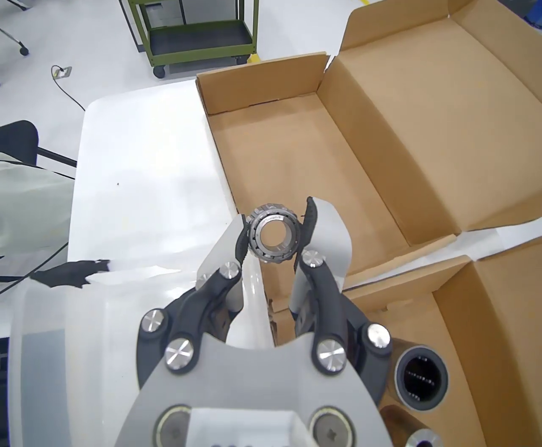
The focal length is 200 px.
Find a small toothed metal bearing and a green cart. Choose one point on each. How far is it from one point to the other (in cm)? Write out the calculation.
Small toothed metal bearing: pixel (268, 213), depth ≈ 12.3 cm
Green cart: pixel (185, 42), depth ≈ 113.4 cm
Offset in the image plane ≈ 113.0 cm
Depth offset = 113.4 - 12.3 = 101.1 cm
Straight-line distance = √(offset in the image plane² + depth offset²) = √(113.0² + 101.1²) = 151.6 cm
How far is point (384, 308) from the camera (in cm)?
22.4
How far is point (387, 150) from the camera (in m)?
0.255
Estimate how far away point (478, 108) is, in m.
0.227
